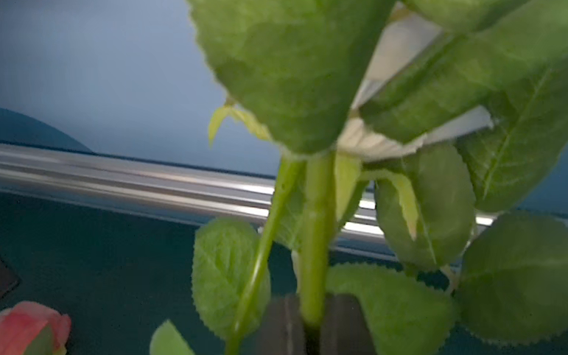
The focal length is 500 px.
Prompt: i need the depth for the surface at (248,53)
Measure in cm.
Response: 6.5

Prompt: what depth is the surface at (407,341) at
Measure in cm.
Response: 16.1

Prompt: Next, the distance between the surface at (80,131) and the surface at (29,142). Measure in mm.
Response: 101

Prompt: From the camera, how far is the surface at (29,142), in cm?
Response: 66.9

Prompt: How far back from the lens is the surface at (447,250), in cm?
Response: 16.7

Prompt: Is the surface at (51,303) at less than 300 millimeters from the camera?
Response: No

